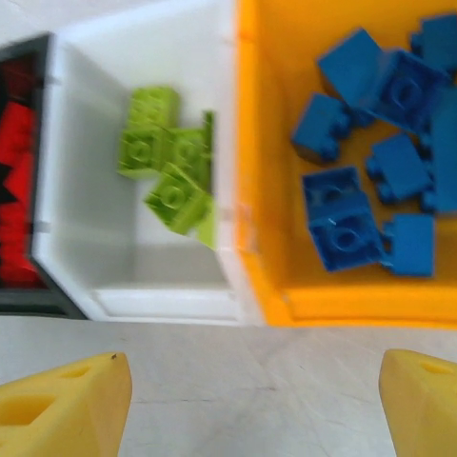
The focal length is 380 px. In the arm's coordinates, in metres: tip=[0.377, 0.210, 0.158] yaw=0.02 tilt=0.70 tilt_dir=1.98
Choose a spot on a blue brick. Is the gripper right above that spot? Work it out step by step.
Blue brick: at (327, 121)
Spot straight below the gripper: (326, 326)
Gap right in the image ≈ 0.010 m
Gap up in the image ≈ 0.114 m
Image right, in the arm's axes = (cos(yaw), sin(yaw)) = (cos(0.02), sin(0.02)) = (1.000, 0.020)
Image up, in the arm's axes = (-sin(yaw), cos(yaw)) = (-0.020, 1.000)
Move = gap right × image right + gap up × image up = 0.010 × (1.000, 0.020) + 0.114 × (-0.020, 1.000) = (0.008, 0.114) m
Target = tip + move = (0.377, 0.210) + (0.008, 0.114) = (0.385, 0.324) m
Length of the move = √(0.008² + 0.114²) = 0.114 m
Lined up (within 0.02 m)? 0.114 ≥ 0.02, so no
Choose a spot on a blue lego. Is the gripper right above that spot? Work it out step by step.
Blue lego: at (395, 162)
Spot straight below the gripper: (326, 326)
Gap right in the image ≈ 0.045 m
Gap up in the image ≈ 0.086 m
Image right, in the arm's axes = (cos(yaw), sin(yaw)) = (cos(0.02), sin(0.02)) = (1.000, 0.020)
Image up, in the arm's axes = (-sin(yaw), cos(yaw)) = (-0.020, 1.000)
Move = gap right × image right + gap up × image up = 0.045 × (1.000, 0.020) + 0.086 × (-0.020, 1.000) = (0.043, 0.087) m
Target = tip + move = (0.377, 0.210) + (0.043, 0.087) = (0.420, 0.297) m
Length of the move = √(0.043² + 0.087²) = 0.097 m
Lined up (within 0.02 m)? 0.097 ≥ 0.02, so no
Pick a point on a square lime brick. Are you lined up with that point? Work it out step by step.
Square lime brick: at (179, 202)
Spot straight below the gripper: (326, 326)
Gap right in the image ≈ -0.082 m
Gap up in the image ≈ 0.077 m
Image right, in the arm's axes = (cos(yaw), sin(yaw)) = (cos(0.02), sin(0.02)) = (1.000, 0.020)
Image up, in the arm's axes = (-sin(yaw), cos(yaw)) = (-0.020, 1.000)
Move = gap right × image right + gap up × image up = -0.082 × (1.000, 0.020) + 0.077 × (-0.020, 1.000) = (-0.084, 0.075) m
Target = tip + move = (0.377, 0.210) + (-0.084, 0.075) = (0.293, 0.285) m
Length of the move = √((-0.084)² + 0.075²) = 0.113 m
Lined up (within 0.02 m)? 0.113 ≥ 0.02, so no
